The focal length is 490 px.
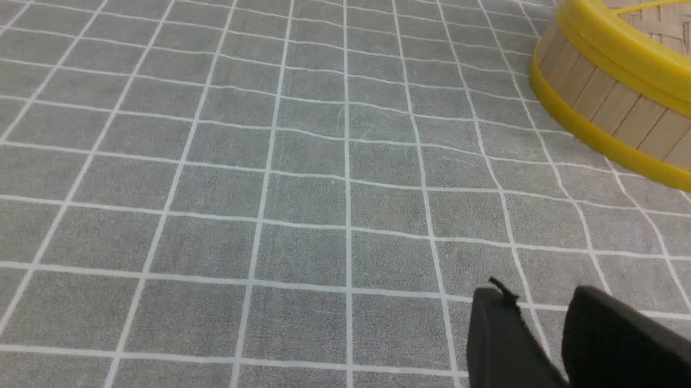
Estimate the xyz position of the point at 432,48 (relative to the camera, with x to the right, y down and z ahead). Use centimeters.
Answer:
(7.2, -13.0, 41.8)

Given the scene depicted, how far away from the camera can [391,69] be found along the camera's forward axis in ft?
1.248

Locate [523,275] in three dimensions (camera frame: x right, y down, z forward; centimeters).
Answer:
(9.2, 4.0, 25.7)

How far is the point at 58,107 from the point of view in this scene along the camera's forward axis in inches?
11.13

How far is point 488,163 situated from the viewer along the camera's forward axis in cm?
32.0

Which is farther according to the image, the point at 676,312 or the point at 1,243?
the point at 676,312

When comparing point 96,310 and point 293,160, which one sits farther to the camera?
point 293,160

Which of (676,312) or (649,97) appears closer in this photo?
(676,312)

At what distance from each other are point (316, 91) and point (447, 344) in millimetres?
197

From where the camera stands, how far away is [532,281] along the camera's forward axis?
0.839 ft

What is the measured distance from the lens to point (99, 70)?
0.314 metres

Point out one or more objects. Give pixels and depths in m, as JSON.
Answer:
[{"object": "basket", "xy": [610, 102], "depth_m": 0.345}]

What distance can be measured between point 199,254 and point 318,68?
18.8 cm

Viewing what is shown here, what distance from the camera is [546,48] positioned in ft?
1.279

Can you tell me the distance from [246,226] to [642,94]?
0.271m

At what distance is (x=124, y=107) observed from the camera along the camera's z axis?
0.293 metres

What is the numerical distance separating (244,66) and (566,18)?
0.239 metres

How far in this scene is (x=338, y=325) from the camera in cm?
21.7
